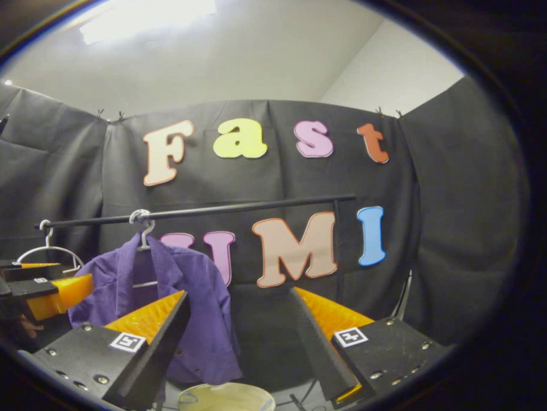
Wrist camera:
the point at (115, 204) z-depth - 646 mm.
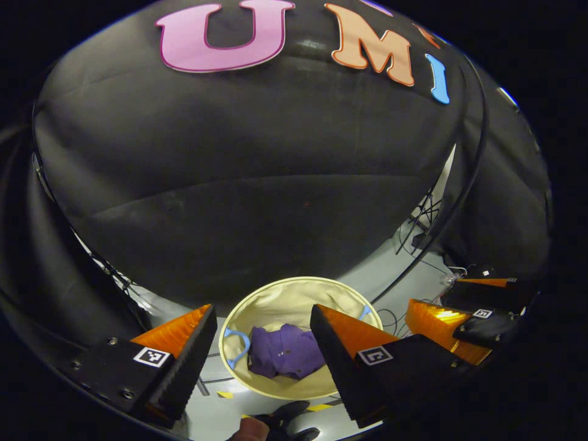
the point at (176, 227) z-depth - 410 mm.
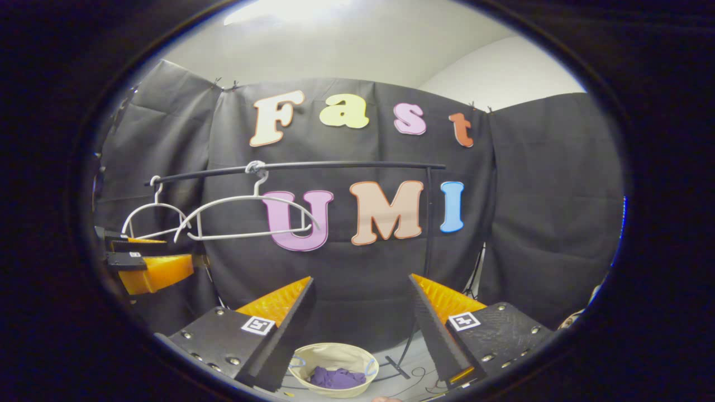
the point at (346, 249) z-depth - 747 mm.
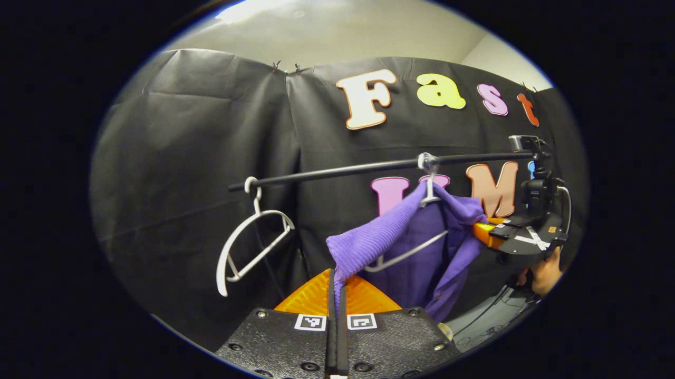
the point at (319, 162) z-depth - 687 mm.
